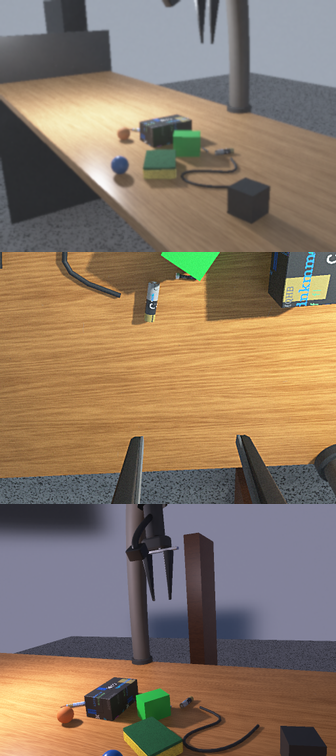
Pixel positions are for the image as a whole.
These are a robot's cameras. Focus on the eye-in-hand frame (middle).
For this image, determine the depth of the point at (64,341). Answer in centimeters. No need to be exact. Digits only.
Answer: 42
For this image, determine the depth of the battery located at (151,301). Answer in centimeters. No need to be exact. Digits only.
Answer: 37
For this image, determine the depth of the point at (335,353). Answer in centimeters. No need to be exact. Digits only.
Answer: 42
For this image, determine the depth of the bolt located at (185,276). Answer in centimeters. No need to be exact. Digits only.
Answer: 36
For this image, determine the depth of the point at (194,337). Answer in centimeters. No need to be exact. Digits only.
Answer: 41
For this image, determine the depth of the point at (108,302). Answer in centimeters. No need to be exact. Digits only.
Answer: 39
